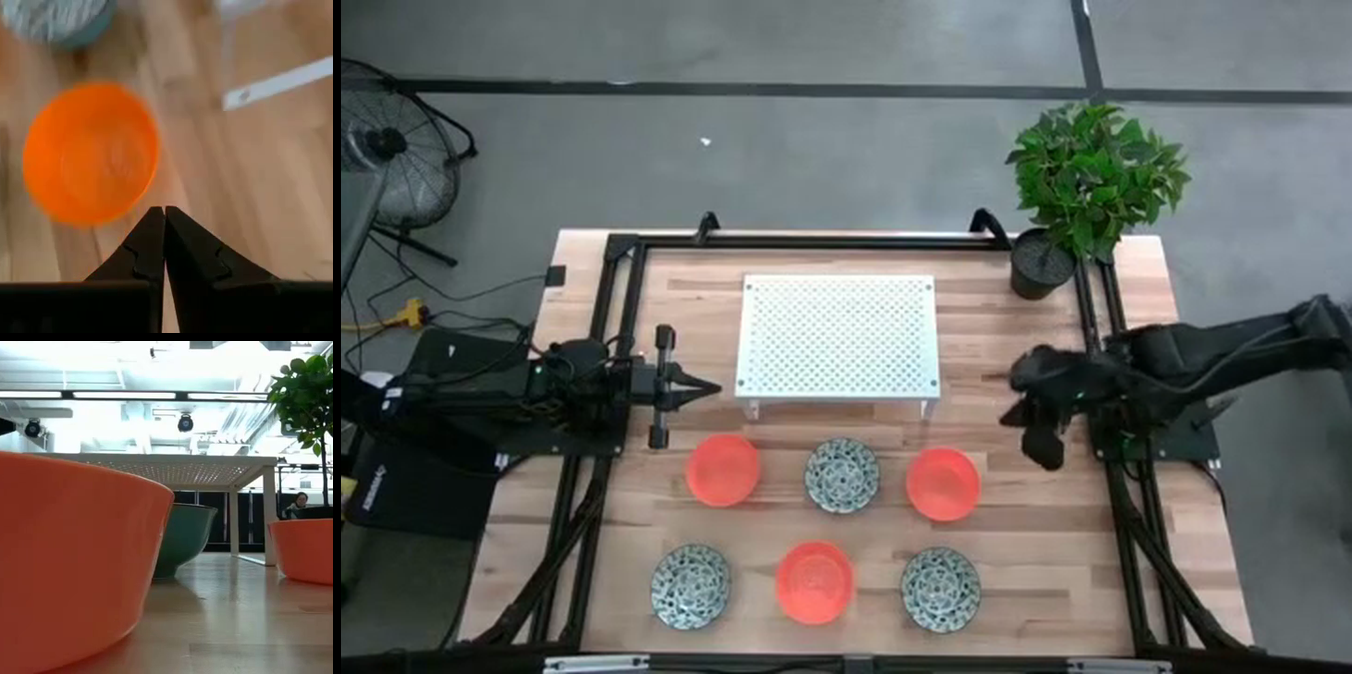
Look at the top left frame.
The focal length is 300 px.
the far-row orange-red bowl at x=90, y=152 lateral position vs fingertips: 5.5 centimetres left
end effector to the far-row orange-red bowl at x=90, y=152 axial: 18.2 centimetres
